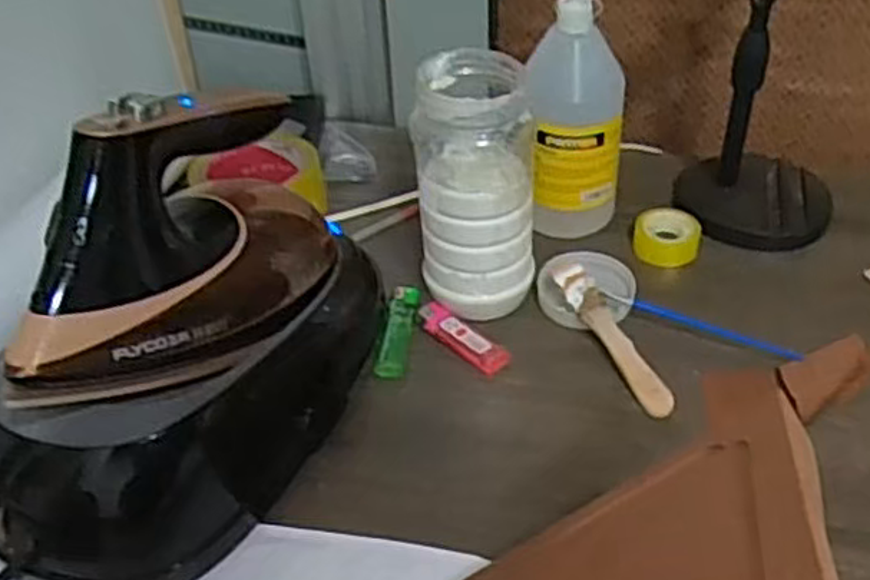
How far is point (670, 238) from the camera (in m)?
0.702
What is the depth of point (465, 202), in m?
0.574
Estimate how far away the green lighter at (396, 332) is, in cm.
63.0
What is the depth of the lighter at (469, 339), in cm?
63.0
